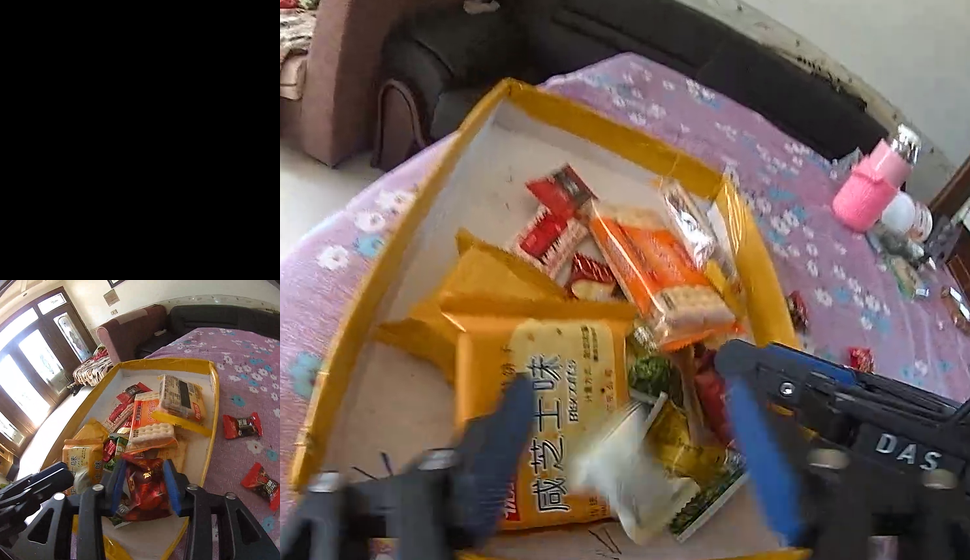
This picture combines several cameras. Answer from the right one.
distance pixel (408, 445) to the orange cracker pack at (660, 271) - 16 cm.
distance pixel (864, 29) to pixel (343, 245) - 197 cm.
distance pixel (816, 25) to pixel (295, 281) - 191 cm.
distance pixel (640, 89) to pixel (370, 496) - 59 cm.
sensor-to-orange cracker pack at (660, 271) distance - 23 cm.
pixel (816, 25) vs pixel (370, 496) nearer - Pixel (370, 496).
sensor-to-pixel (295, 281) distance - 15 cm.
